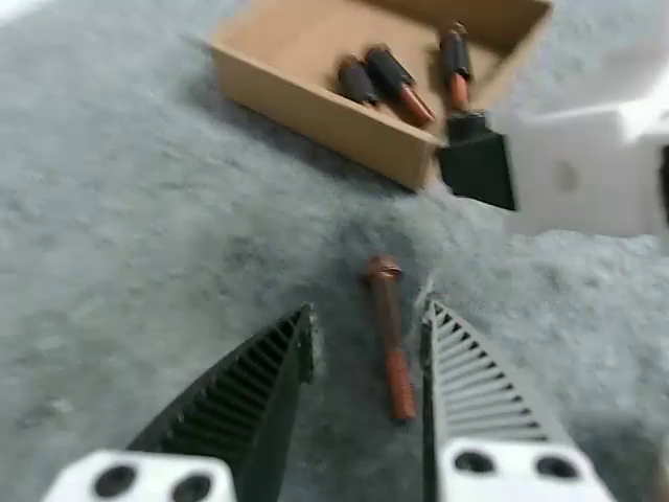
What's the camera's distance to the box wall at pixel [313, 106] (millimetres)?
248 millimetres.
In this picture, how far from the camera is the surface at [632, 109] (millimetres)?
112 millimetres.
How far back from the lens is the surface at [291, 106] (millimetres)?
258 millimetres.
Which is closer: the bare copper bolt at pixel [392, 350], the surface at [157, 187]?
The bare copper bolt at pixel [392, 350].
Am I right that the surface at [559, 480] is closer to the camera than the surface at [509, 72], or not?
Yes.
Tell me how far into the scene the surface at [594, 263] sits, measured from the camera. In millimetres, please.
231 millimetres.
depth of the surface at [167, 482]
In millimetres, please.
70 millimetres.
